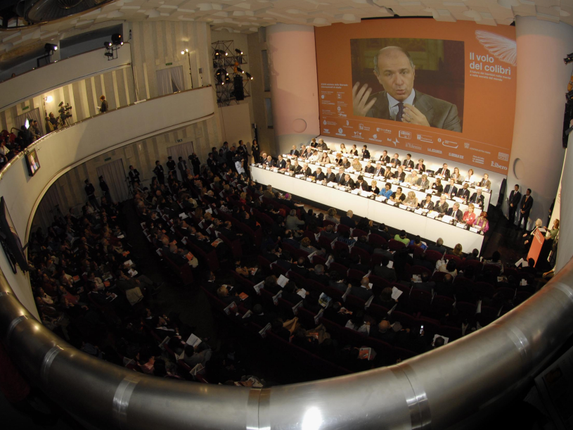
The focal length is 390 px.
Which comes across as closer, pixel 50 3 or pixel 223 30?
pixel 50 3

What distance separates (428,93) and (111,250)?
1112cm

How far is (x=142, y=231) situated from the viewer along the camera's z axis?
40.9 ft

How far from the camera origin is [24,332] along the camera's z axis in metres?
2.48

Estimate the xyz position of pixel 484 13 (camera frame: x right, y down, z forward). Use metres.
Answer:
(5.15, -5.22, 9.94)

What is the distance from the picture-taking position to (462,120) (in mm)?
12798

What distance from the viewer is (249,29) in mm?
17687

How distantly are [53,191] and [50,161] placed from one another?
11.3ft

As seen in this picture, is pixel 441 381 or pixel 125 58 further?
pixel 125 58

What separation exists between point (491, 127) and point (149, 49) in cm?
1243

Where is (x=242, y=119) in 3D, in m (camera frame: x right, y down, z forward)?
(-2.12, -4.64, 19.23)

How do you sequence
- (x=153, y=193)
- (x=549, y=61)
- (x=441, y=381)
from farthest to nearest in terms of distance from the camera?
(x=153, y=193)
(x=549, y=61)
(x=441, y=381)

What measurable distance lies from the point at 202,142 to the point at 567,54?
1364cm

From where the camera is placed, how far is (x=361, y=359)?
5705 millimetres

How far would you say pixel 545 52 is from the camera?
30.5 feet

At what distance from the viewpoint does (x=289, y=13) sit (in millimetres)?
13780

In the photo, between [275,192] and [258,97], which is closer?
[275,192]

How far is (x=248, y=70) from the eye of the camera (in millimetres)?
19193

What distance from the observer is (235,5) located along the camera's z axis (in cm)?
1296

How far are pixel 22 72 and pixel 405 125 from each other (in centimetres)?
1292

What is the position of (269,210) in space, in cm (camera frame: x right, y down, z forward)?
(-48, -15, 1151)

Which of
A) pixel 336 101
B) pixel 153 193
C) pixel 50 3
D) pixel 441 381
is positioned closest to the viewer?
pixel 441 381

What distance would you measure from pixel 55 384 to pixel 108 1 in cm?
362
